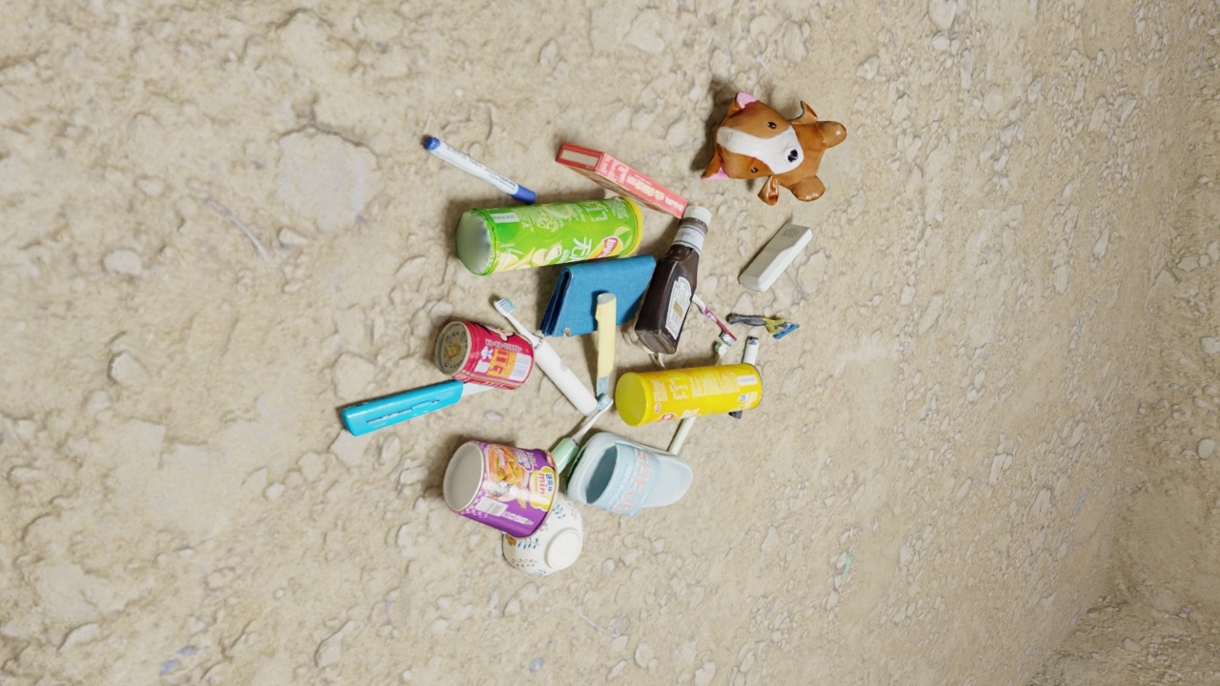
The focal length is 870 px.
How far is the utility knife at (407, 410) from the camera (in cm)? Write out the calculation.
Edges: (350, 433), (491, 387)
True size parallel to the image plane ≈ 16.4 cm
Apparent size = √((491 - 350)² + (433 - 387)²) = 148 px
Distance from the camera = focal length · true size / apparent size = 870 · 16.4 / 148 = 96.4 cm
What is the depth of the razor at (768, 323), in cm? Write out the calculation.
Edges: (726, 316), (798, 328)
True size parallel to the image plane ≈ 11.0 cm
Apparent size = √((798 - 726)² + (328 - 316)²) = 73 px
Distance from the camera = focal length · true size / apparent size = 870 · 11.0 / 73 = 131.1 cm
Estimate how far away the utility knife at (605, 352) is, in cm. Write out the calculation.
Edges: (605, 292), (605, 395)
True size parallel to the image plane ≈ 12.7 cm
Apparent size = 395 - 292 = 103 px
Distance from the camera = focal length · true size / apparent size = 870 · 12.7 / 103 = 107.3 cm
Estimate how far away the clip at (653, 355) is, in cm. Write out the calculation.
Edges: (625, 326), (666, 368)
True size parallel to the image plane ≈ 7.9 cm
Apparent size = √((666 - 625)² + (368 - 326)²) = 59 px
Distance from the camera = focal length · true size / apparent size = 870 · 7.9 / 59 = 116.5 cm
